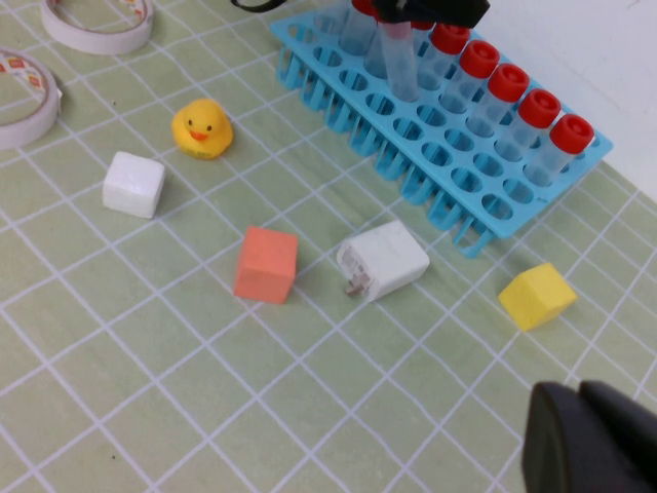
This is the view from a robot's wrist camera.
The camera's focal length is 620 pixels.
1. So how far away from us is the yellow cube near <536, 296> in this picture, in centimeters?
49.0cm from the camera.
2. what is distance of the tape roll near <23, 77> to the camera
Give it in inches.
Estimated at 19.9in.
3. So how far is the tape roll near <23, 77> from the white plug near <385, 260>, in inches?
Somewhere around 12.9in.
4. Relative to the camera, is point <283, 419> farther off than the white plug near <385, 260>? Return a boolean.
false
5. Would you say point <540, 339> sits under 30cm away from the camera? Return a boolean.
false
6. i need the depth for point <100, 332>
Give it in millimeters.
403mm from the camera.
